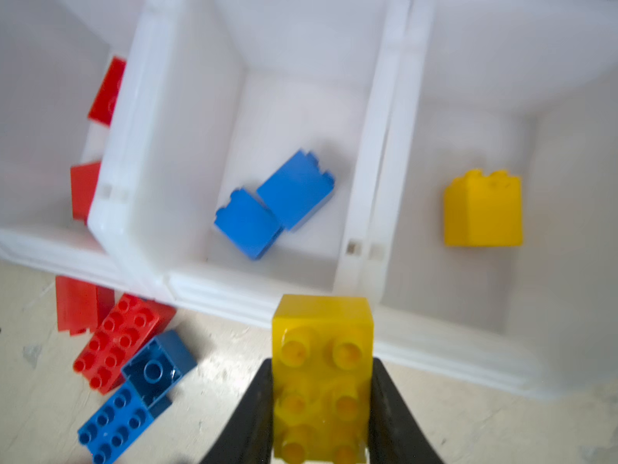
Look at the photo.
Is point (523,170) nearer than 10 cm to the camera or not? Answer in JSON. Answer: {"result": false}
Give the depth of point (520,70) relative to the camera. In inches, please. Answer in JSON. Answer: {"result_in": 6}
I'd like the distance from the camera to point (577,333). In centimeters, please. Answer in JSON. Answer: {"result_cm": 12}
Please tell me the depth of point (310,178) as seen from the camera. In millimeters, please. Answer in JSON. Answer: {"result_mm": 164}
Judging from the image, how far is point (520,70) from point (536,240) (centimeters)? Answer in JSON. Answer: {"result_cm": 10}
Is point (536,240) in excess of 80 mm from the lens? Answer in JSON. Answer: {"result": true}
